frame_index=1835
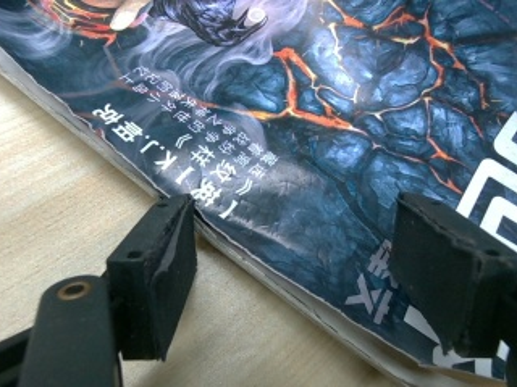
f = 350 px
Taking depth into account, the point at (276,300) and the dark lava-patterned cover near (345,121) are 62 mm apart.
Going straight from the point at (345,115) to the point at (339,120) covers 3 mm.
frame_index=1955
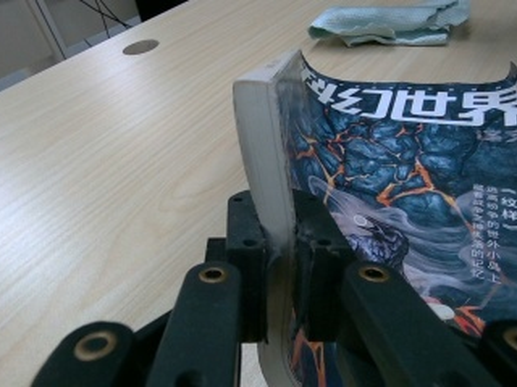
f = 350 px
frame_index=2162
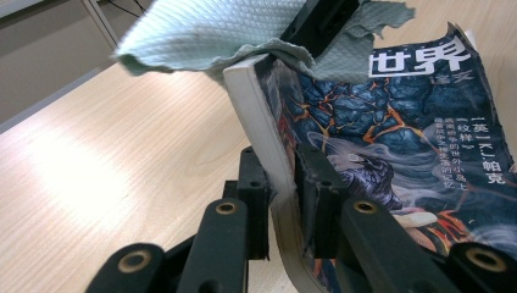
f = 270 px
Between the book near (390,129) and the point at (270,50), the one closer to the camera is the point at (270,50).
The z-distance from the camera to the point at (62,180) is 260 mm.
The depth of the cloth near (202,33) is 107 mm.
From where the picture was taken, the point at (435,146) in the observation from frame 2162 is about 177 mm away.
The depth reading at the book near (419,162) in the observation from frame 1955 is 227 mm.
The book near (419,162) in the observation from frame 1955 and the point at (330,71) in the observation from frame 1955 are 160 mm apart.
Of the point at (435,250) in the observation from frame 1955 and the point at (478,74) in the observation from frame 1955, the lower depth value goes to the point at (435,250) in the observation from frame 1955.
